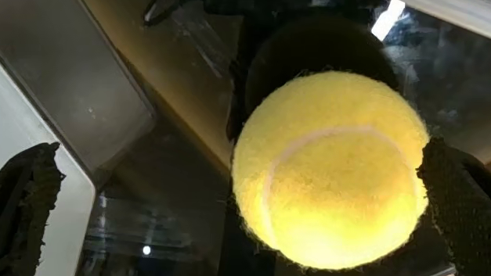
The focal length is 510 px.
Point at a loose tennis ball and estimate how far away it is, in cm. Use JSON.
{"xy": [330, 167], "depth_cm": 14.5}
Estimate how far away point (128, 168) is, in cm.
22.5
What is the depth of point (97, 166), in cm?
22.8
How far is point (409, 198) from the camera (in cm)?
14.9
